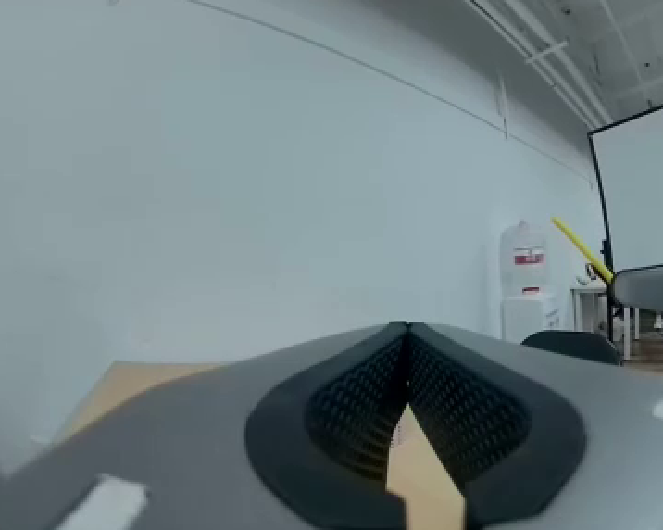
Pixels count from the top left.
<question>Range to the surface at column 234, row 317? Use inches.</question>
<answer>37.9 in.</answer>
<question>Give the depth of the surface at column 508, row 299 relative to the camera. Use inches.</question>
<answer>59.4 in.</answer>
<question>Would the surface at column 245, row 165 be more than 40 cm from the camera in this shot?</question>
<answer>Yes.</answer>
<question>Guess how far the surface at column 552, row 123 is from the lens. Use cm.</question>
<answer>213.4 cm.</answer>
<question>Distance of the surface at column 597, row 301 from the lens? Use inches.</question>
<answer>92.2 in.</answer>
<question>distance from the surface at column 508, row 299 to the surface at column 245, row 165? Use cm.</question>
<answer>158.5 cm.</answer>
